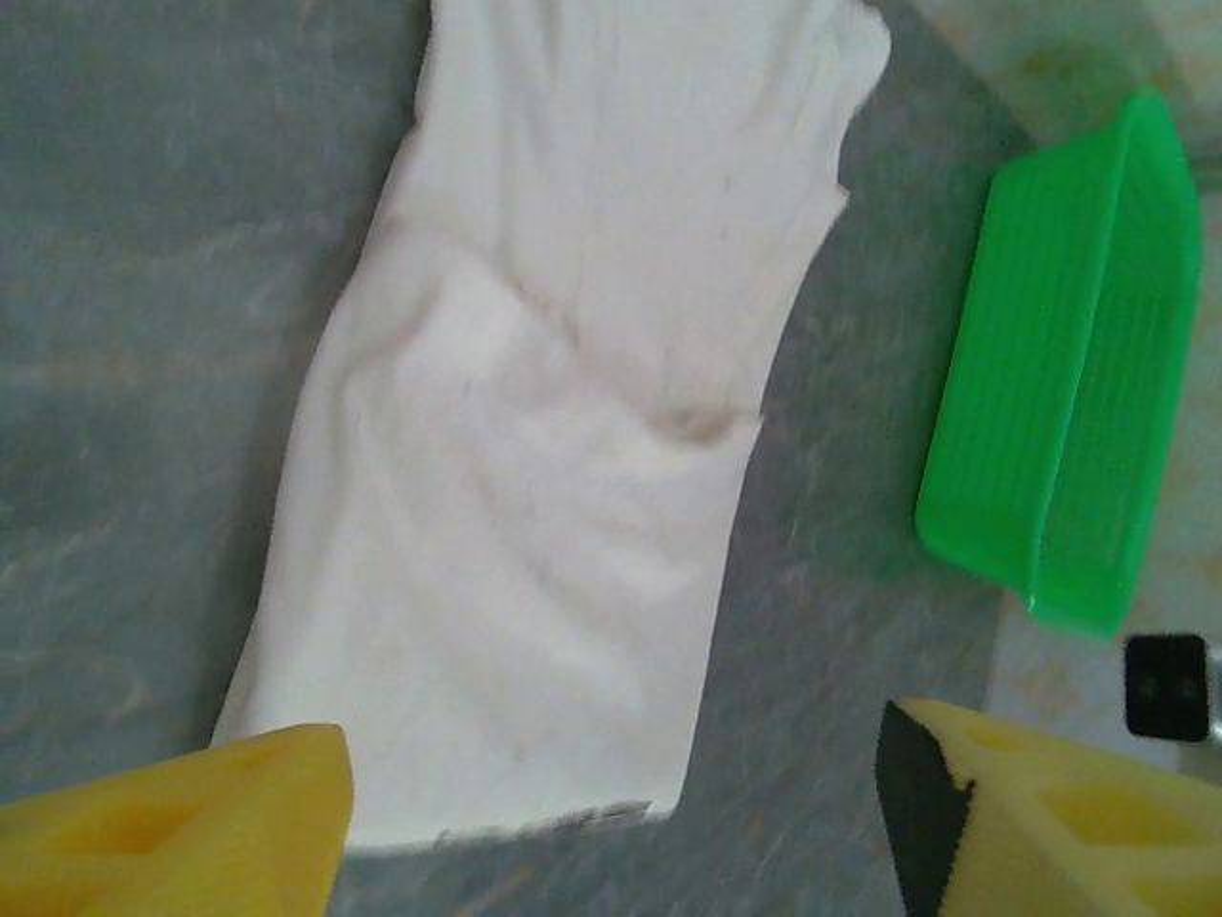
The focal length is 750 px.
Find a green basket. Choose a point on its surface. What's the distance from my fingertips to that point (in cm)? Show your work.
Where the fingertips would meet: pixel (611, 738), depth ≈ 9.4 cm
Green basket: pixel (1045, 463), depth ≈ 46.2 cm
Forward = object depth − fingertip depth = 46.2 − 9.4 = 36.8 cm
Right of the fingertips ≈ 27.4 cm
Down from the fingertips ≈ -3.3 cm
Distance = √(forward² + right² + down²) = √(36.8² + 27.4² + (-3.3)²) = 46.0 cm
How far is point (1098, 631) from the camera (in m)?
0.57
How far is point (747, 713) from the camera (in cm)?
44.4
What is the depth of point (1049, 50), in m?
0.53
